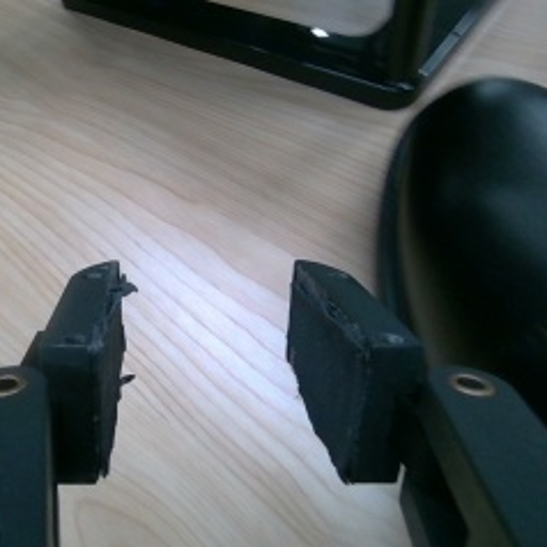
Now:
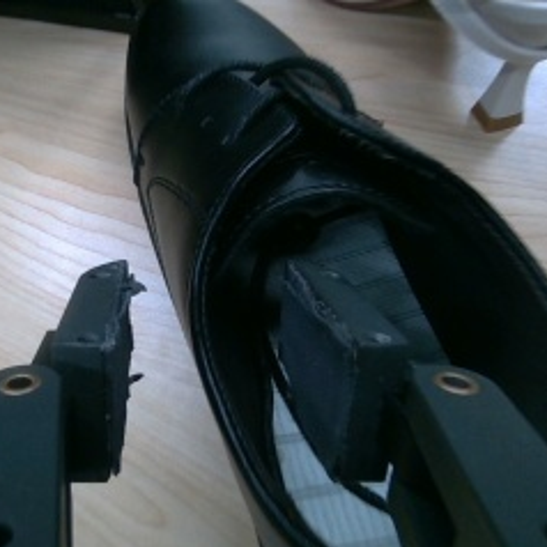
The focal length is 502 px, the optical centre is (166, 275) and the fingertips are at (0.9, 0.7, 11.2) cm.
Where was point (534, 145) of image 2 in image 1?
out of view
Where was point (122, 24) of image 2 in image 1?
[361, 91]
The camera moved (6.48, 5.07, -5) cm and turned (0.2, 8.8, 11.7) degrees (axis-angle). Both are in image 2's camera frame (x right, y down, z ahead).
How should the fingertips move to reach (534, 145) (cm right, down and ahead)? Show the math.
In image 1: out of view, so can't triangulate
Depth by eye: about 21.2 cm
Right of the camera: about 15.7 cm
Down from the camera: about -5.5 cm
Offset = (right, down, depth) - fingertips = (15.7, -5.5, 21.2) - (0.9, 0.7, 11.2) = (14.8, -6.2, 10.0) cm
Would closing now pinch that exact spot? no
